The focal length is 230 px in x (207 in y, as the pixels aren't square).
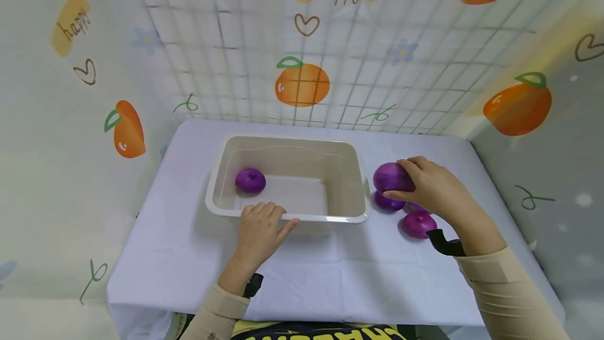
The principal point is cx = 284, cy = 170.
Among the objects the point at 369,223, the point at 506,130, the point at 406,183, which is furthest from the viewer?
the point at 506,130

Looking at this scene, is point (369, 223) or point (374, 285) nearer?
point (374, 285)

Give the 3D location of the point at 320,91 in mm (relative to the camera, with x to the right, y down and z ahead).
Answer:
(106, -258, 685)

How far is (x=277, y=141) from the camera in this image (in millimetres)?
607

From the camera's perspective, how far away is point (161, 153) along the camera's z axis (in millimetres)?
821

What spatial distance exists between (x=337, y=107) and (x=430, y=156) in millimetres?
344

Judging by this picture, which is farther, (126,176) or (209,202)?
(126,176)

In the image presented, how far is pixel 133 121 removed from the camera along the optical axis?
1.979 feet

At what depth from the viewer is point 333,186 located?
0.640m

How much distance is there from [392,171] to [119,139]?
1.936 ft

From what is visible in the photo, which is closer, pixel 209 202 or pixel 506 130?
pixel 209 202

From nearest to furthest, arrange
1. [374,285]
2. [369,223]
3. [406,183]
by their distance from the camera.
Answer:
[406,183]
[374,285]
[369,223]

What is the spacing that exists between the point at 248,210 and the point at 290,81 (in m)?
0.436

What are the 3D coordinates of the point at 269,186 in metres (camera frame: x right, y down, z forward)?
(-0.040, 0.048, 0.642)

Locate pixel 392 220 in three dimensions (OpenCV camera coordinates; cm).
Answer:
(28.7, 14.5, 61.9)

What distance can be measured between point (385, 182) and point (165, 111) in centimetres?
74.7

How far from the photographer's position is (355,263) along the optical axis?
0.552 meters

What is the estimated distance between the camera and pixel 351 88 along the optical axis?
667mm

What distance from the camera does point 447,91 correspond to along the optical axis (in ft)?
2.159

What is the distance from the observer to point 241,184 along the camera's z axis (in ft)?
2.050

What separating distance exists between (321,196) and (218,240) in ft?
0.956

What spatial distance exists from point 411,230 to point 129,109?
2.524 ft

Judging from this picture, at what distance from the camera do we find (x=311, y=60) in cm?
59.6
